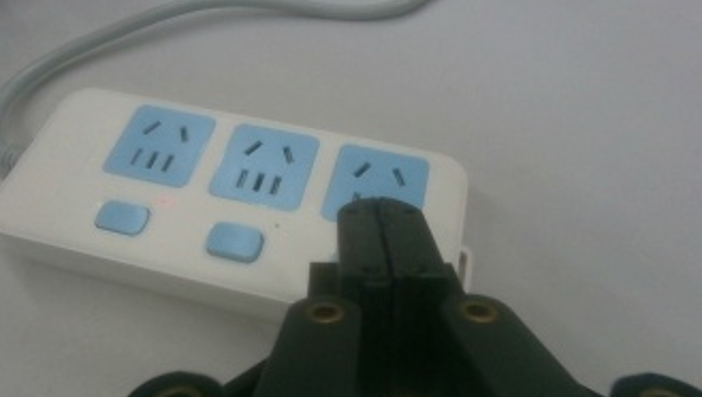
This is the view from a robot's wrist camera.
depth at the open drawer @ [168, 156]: not found
